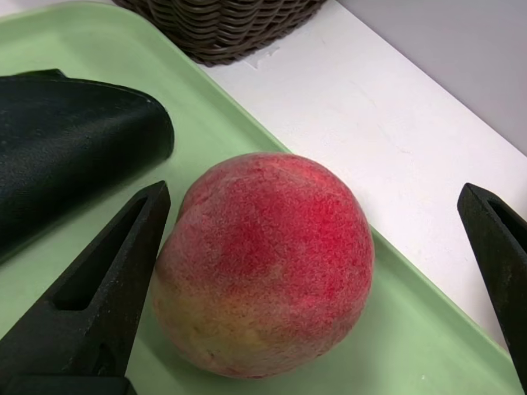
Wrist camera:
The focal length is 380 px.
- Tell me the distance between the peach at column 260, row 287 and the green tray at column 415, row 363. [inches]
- Around 4.3 in
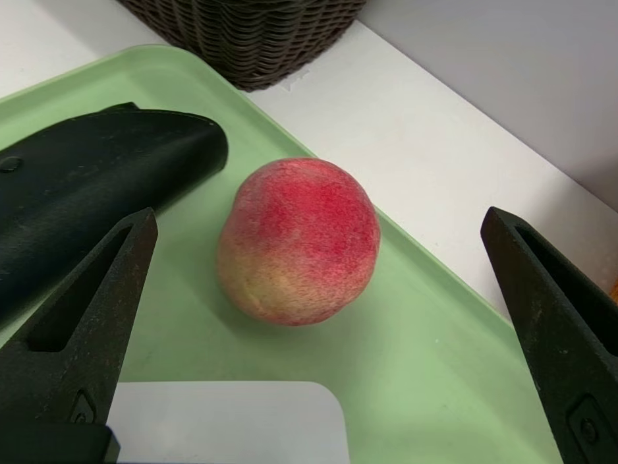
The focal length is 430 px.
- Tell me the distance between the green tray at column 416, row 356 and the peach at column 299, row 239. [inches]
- Around 4.1 in
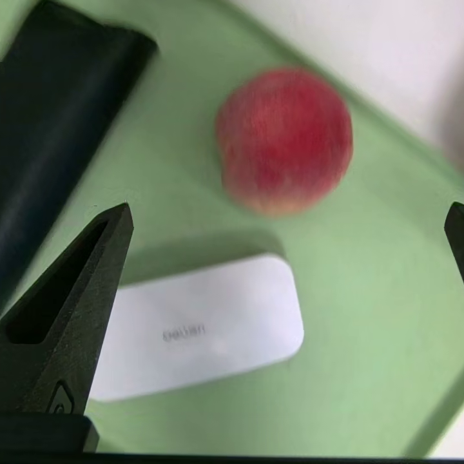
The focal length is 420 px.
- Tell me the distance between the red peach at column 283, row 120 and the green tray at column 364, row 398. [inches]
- Around 7.3 in
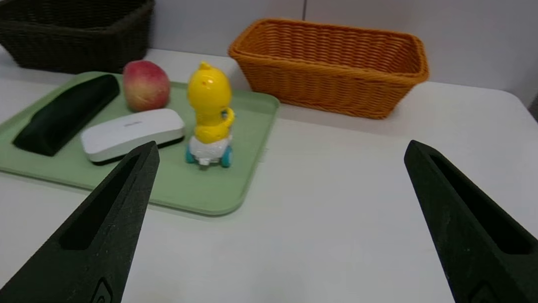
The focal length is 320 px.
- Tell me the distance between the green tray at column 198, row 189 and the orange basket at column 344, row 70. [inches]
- Around 10.0 in
